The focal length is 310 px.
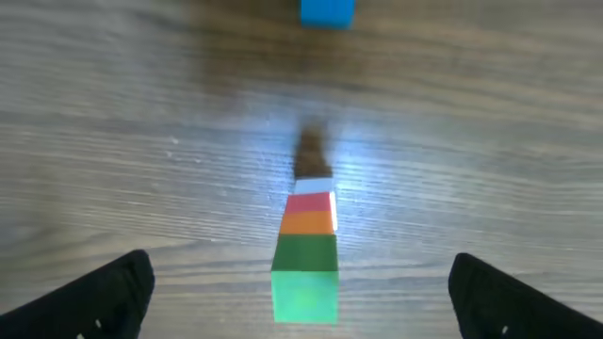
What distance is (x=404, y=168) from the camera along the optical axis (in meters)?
0.207

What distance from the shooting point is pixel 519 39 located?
0.592 ft

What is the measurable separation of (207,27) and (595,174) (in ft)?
0.874

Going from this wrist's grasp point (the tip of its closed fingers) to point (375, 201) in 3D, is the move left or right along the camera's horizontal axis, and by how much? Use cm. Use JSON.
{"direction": "right", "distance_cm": 5.3}

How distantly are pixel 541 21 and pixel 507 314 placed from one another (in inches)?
7.28

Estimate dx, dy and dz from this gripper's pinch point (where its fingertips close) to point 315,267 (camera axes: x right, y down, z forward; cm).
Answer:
(0.6, 0.8, 2.4)

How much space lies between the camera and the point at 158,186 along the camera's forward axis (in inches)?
8.81

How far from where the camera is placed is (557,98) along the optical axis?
7.32 inches

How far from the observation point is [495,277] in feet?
0.256

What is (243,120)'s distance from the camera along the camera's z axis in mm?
202

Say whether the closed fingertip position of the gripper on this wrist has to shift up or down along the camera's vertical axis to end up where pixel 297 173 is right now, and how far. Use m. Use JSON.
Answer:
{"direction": "up", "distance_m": 0.030}

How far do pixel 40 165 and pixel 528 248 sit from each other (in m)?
0.361

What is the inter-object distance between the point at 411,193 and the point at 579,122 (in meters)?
0.110

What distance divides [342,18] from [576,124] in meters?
0.163

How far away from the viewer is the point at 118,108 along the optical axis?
0.204 meters

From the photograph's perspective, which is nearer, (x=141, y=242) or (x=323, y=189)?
(x=323, y=189)

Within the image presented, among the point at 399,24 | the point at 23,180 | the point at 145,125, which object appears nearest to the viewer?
the point at 399,24

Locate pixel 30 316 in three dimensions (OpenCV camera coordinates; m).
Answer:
(-0.057, 0.030, 0.064)

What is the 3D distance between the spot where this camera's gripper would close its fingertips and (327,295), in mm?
33

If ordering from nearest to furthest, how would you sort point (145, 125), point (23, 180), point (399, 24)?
1. point (399, 24)
2. point (145, 125)
3. point (23, 180)

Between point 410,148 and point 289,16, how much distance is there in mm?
111

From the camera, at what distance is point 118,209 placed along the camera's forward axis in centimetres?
23.3

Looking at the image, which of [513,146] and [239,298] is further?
[239,298]

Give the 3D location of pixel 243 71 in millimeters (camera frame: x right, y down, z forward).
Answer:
(-35, -63, 191)

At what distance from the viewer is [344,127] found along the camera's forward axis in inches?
7.86

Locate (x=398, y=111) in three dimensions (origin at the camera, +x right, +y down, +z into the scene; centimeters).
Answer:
(6.2, -3.8, 19.4)

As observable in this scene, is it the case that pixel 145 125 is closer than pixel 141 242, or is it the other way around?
pixel 145 125
